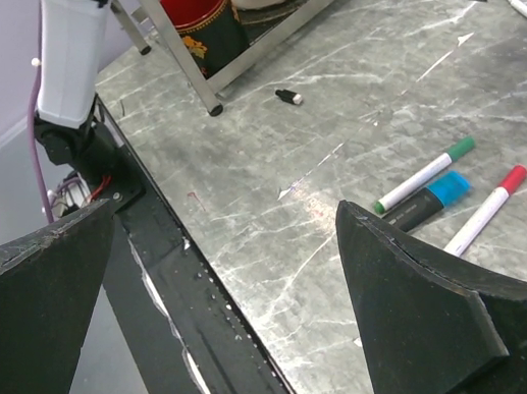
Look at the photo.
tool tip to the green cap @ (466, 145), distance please approx 35.9 centimetres
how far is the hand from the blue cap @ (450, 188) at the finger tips Distance is 31.5 centimetres.
